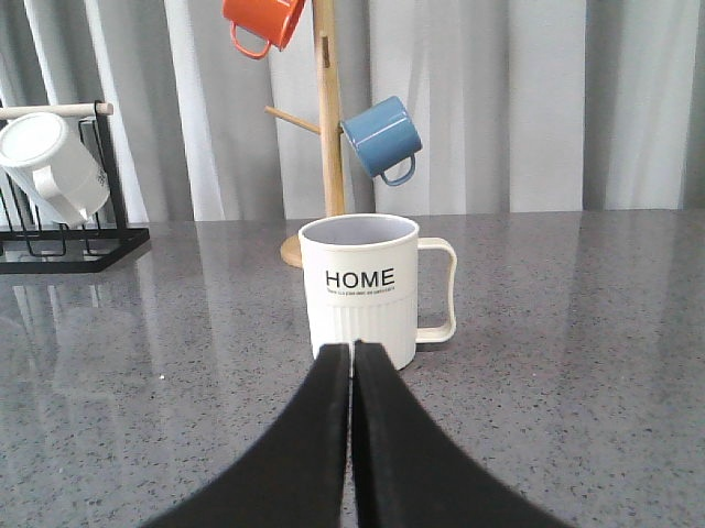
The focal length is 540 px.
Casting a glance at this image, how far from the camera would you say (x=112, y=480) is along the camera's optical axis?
11.53 inches

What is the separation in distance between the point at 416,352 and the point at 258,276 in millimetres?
224

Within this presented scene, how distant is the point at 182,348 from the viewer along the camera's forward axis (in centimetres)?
42.6

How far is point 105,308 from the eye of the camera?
503 millimetres

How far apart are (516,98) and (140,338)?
0.53 metres

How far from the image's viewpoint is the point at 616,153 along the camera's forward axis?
2.324 feet

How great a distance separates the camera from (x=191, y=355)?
16.31 inches

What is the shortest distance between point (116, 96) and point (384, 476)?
31.22 inches

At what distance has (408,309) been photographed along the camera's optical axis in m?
0.36

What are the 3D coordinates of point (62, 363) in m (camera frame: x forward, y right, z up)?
(0.412, -0.216, -0.085)

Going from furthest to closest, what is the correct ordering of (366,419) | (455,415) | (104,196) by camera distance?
(104,196)
(455,415)
(366,419)

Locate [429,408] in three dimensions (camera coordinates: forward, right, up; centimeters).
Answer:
(33.4, 4.9, -9.7)

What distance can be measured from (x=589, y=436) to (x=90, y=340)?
37.3cm

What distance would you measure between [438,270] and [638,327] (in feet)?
0.63

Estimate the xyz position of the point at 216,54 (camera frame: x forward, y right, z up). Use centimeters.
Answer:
(72.9, -17.7, 26.3)

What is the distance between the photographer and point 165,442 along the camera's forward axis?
0.32m

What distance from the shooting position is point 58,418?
1.140 feet

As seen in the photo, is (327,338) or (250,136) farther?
(250,136)

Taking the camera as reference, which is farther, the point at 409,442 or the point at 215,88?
the point at 215,88

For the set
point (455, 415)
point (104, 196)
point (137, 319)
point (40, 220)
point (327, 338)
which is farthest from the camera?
point (40, 220)

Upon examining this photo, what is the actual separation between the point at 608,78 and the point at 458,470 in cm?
72.7

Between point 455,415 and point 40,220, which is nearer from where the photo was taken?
point 455,415

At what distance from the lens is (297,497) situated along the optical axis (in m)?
0.06
